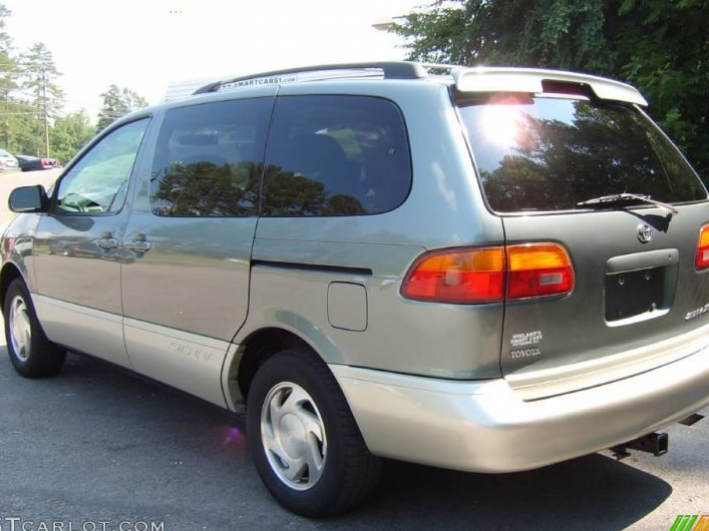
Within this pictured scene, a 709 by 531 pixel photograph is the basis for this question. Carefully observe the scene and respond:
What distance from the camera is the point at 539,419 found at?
8.01ft

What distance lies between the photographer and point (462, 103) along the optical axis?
2.72 meters

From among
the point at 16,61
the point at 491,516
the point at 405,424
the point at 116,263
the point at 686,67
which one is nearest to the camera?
the point at 405,424

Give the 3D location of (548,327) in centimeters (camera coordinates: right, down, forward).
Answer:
(72, 23, 257)

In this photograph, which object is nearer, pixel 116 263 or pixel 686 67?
pixel 116 263

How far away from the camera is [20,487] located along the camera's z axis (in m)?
3.48

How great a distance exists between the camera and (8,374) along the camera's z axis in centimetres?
546

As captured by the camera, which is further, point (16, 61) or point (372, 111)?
point (16, 61)

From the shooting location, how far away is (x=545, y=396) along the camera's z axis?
2547 mm

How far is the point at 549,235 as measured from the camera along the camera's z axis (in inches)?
101

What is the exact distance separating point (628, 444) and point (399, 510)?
1040mm

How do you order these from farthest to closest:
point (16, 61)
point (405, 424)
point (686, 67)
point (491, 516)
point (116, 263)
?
point (16, 61), point (686, 67), point (116, 263), point (491, 516), point (405, 424)

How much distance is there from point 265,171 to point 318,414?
1153mm

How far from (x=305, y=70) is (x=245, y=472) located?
2.08 meters

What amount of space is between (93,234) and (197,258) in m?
1.13

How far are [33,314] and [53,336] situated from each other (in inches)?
14.1

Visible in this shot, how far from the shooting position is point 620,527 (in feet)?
9.69

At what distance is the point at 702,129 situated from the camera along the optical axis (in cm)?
1603

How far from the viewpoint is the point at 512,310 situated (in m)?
2.49

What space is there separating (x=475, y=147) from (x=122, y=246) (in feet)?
7.46

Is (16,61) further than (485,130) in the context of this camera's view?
Yes

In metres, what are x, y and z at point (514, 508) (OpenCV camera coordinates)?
(0.73, 1.11, 3.17)

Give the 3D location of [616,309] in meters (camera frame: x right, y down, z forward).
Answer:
(1.05, 0.18, 2.78)
